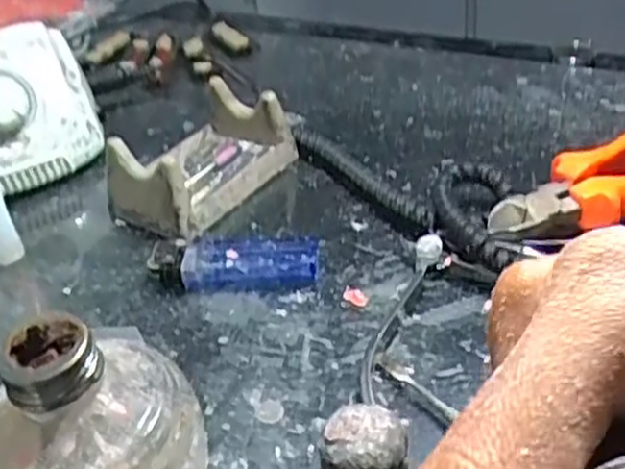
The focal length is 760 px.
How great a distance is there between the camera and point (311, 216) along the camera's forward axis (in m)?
0.418

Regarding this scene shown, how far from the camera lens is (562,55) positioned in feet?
1.721

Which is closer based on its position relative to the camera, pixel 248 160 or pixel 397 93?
pixel 248 160

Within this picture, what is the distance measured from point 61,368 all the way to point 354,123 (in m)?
0.305

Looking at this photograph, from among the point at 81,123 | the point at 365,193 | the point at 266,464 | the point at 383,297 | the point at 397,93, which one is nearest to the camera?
the point at 266,464

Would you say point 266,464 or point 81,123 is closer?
point 266,464

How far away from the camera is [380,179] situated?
1.390ft

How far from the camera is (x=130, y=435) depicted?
247 millimetres

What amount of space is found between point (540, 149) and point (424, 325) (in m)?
0.166

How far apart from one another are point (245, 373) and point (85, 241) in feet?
0.475

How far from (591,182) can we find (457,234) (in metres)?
0.074

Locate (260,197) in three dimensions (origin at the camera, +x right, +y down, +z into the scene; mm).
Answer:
(-29, -21, 436)

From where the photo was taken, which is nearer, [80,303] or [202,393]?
[202,393]

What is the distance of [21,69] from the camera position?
0.444 metres

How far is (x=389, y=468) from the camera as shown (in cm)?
25.1

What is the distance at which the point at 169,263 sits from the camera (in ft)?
1.226

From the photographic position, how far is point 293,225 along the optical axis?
410mm

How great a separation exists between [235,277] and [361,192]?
0.302 feet

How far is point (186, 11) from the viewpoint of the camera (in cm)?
67.8

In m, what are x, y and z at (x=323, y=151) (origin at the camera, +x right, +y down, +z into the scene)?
(0.006, -0.049, 0.450)

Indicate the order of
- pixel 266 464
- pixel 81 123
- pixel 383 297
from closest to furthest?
pixel 266 464 < pixel 383 297 < pixel 81 123

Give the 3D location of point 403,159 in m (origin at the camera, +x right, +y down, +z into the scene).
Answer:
(0.054, -0.045, 0.451)

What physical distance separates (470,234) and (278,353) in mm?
104
